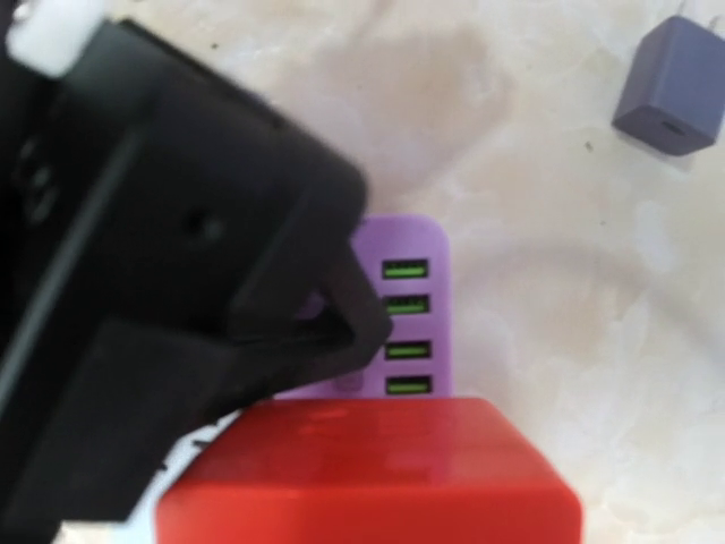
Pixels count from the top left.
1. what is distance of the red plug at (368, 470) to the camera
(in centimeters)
That's 7.6 centimeters.
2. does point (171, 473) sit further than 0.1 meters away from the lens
yes
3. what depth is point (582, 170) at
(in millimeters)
Depth: 183 millimeters.
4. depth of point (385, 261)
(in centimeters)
The depth is 15.3 centimeters.
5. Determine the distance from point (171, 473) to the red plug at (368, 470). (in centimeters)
roughly 10.2 centimeters
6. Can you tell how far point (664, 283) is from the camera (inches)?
I'd estimate 7.2 inches.
